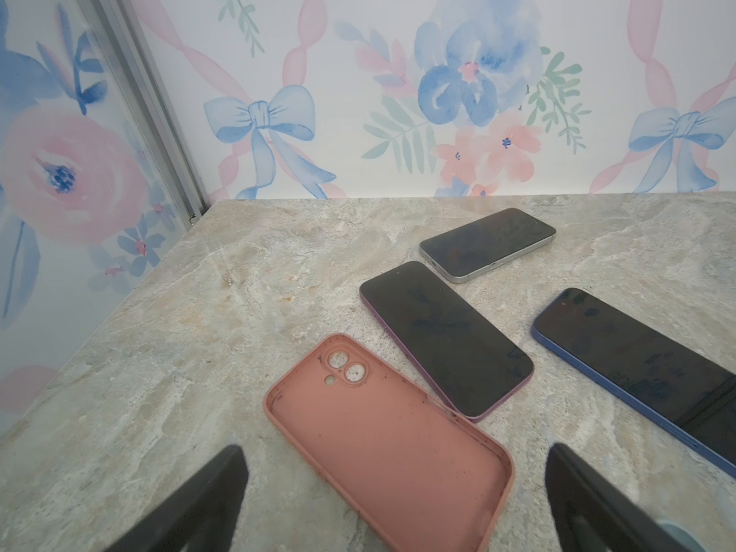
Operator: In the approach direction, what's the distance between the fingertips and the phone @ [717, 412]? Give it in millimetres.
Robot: 77 millimetres
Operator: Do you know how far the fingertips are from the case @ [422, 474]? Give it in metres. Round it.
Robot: 0.10 metres
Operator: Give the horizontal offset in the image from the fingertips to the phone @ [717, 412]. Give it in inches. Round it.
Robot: Right 8 inches
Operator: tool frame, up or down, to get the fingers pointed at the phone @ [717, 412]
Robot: Down
